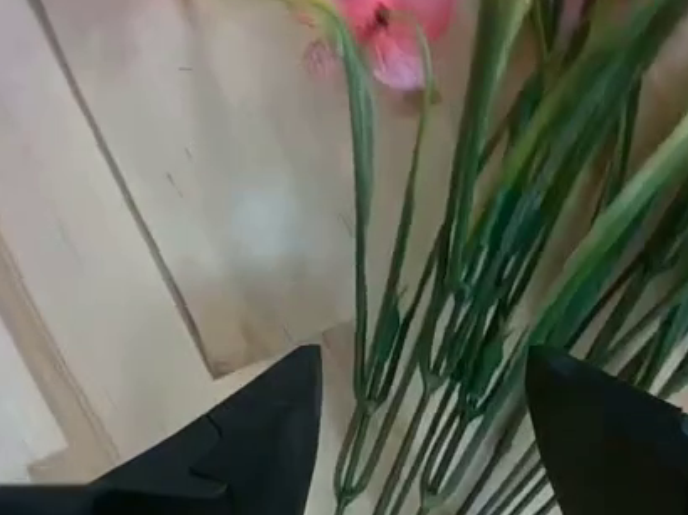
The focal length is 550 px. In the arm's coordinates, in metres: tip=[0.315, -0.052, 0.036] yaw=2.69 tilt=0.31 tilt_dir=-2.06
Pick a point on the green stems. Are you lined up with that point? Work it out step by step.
Green stems: pixel (465, 311)
Where the gripper would land: (422, 339)
Error right in the image ≈ 0.010 m
Error up in the image ≈ 0.008 m
Image right, in the arm's axes = (cos(yaw), sin(yaw)) = (cos(2.69), sin(2.69)) = (-0.900, 0.436)
Image up, in the arm's axes = (-sin(yaw), cos(yaw)) = (-0.436, -0.900)
Move = error right · image right + error up · image up = 0.010 · (-0.900, 0.436) + 0.008 · (-0.436, -0.900) = (-0.012, -0.003) m
Goal = tip + move = (0.315, -0.052) + (-0.012, -0.003) = (0.303, -0.055) m
Distance to move = √((-0.012)² + (-0.003)²) = 0.012 m
Lined up (within 0.02 m)? 0.012 < 0.02, so yes
